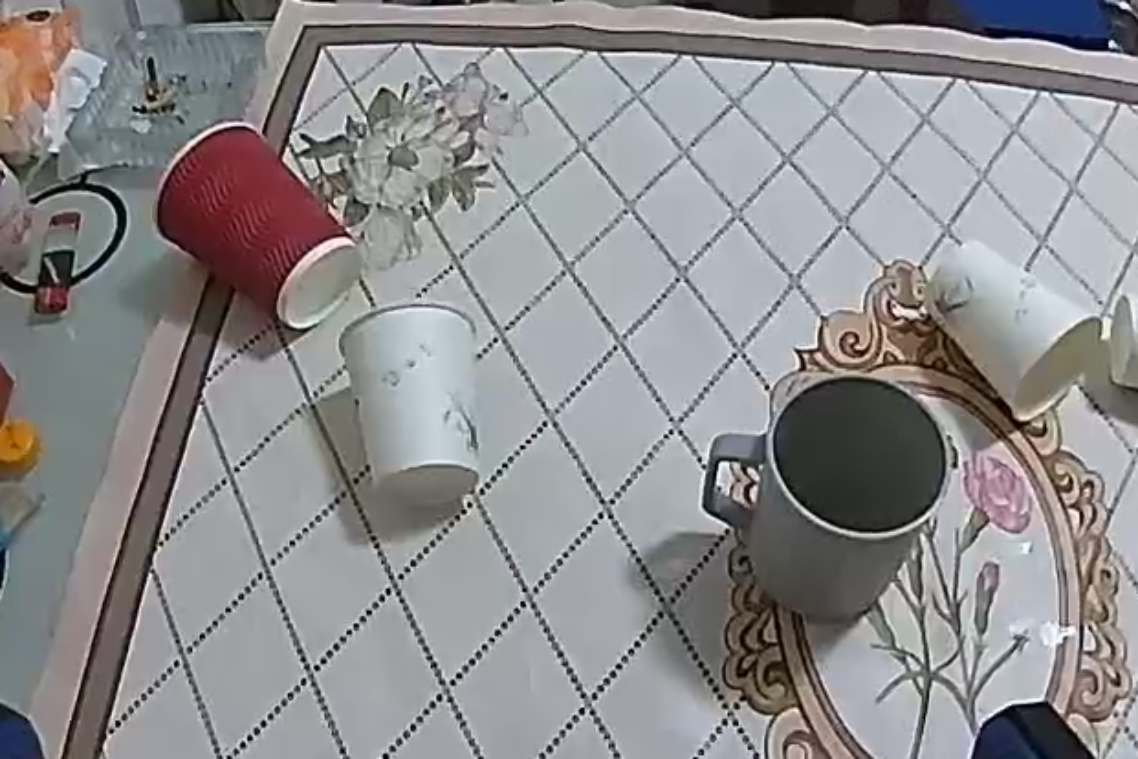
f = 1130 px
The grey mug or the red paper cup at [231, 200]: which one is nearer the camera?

the grey mug

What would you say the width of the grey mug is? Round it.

roughly 11 cm

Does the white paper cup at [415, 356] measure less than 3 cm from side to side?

no

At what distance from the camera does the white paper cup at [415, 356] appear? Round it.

roughly 56 cm

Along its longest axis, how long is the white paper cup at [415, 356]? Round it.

roughly 10 cm

